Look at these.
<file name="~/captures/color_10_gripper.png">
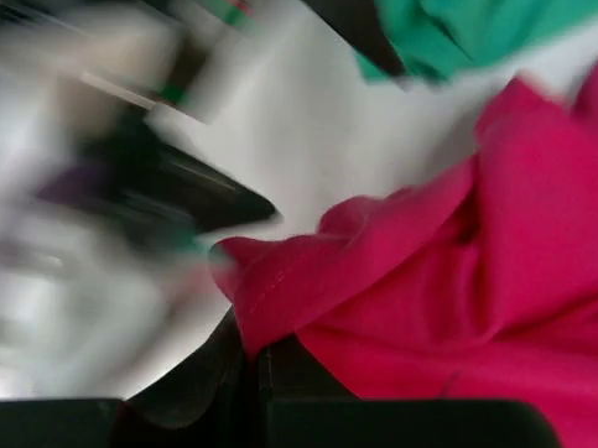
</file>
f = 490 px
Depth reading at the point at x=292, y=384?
82 millimeters or so.

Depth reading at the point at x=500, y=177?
The camera is 245 millimeters from the point at x=500, y=177.

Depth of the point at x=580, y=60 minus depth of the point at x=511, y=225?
Roughly 72 millimeters.

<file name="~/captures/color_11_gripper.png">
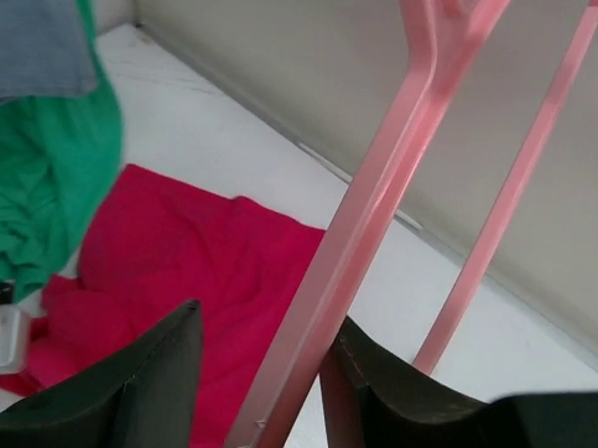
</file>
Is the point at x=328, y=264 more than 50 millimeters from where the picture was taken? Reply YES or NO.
YES

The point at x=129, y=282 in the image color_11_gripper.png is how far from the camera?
That's 601 millimeters.

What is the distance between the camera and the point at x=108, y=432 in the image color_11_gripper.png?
The camera is 64 millimeters from the point at x=108, y=432 in the image color_11_gripper.png.

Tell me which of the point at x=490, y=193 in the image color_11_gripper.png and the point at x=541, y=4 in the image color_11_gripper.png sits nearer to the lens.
I'd say the point at x=541, y=4 in the image color_11_gripper.png.

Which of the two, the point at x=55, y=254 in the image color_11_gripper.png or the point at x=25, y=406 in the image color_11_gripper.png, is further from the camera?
The more distant is the point at x=55, y=254 in the image color_11_gripper.png.

